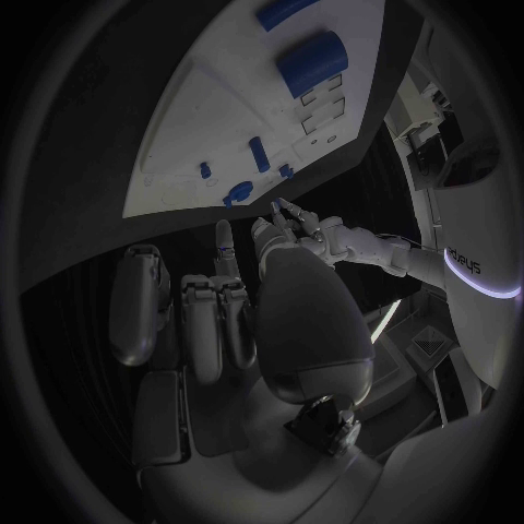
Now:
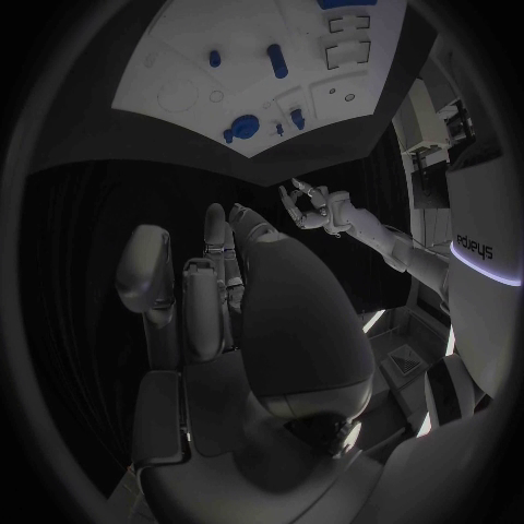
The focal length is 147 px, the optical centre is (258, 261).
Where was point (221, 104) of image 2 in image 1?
[216, 185]
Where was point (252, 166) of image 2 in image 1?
[252, 208]
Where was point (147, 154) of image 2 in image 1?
[160, 232]
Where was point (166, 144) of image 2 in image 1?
[175, 222]
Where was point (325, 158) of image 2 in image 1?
[319, 180]
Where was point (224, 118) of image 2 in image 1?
[221, 191]
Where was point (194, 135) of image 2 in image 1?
[198, 209]
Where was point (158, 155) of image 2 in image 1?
[169, 230]
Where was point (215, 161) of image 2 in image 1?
[219, 216]
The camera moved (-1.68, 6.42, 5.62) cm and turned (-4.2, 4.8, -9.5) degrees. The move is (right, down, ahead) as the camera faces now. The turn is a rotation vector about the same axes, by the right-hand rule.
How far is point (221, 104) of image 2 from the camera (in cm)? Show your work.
Same point in image 1: (216, 185)
Lens distortion: too large to triangulate
Depth ≈ 19.1 cm
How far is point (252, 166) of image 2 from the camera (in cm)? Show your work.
Same point in image 1: (252, 208)
Lens distortion: too large to triangulate
Depth ≈ 49.9 cm
